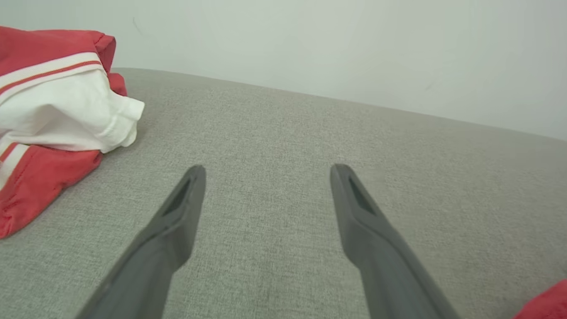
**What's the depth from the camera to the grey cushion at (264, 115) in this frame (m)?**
approx. 0.359 metres

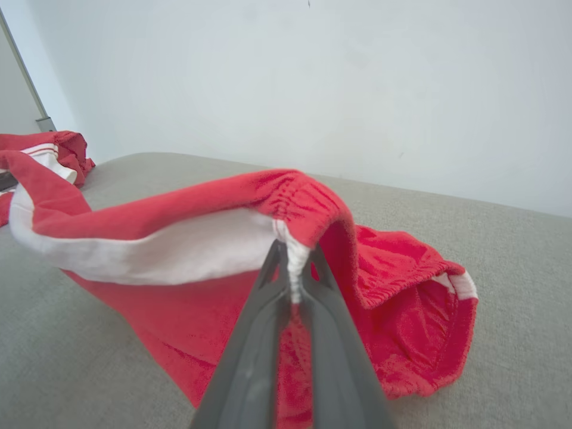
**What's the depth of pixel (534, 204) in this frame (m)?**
approx. 0.455 metres

